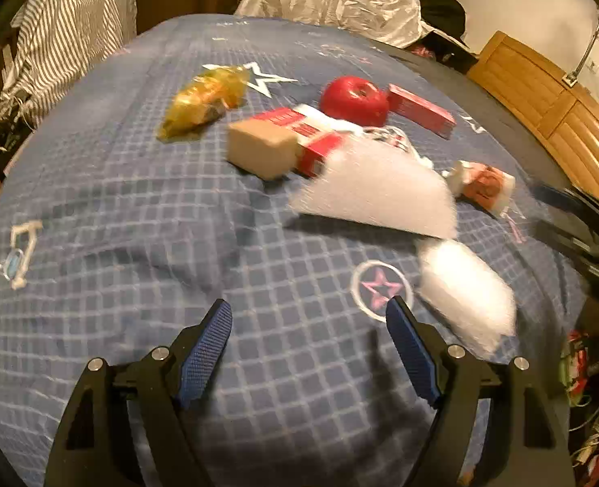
<question>What's the camera depth reading for the point at (x=524, y=235)?
A: 14.4 centimetres
B: 24.3 centimetres</question>
<answer>B</answer>
<question>Checking: how far is the point at (x=281, y=216) from my camera right now?
A: 7.2 centimetres
B: 15.4 centimetres</question>
<answer>B</answer>
<question>If you measured from the camera, how much farther would the point at (x=364, y=173) be than the point at (x=403, y=359)?
A: 4.8 centimetres
B: 9.8 centimetres
C: 20.3 centimetres</question>
<answer>A</answer>
<question>Pick the farther one: the point at (x=386, y=56) or the point at (x=389, y=442).
A: the point at (x=386, y=56)
B: the point at (x=389, y=442)</question>
<answer>A</answer>
